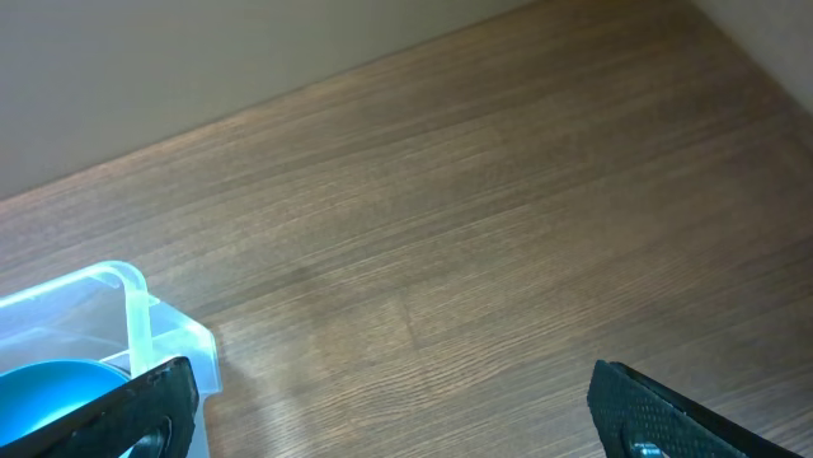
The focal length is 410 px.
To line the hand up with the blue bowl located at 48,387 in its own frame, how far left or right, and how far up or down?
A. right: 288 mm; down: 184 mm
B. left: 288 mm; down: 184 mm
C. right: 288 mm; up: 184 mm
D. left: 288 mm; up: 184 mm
B.
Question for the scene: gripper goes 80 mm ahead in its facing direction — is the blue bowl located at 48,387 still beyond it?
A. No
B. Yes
B.
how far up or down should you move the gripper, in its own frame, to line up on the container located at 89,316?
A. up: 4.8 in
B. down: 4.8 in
B.
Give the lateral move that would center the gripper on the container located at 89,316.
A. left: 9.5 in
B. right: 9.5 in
A.
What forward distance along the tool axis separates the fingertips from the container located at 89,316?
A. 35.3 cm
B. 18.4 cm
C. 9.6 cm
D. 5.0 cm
B.
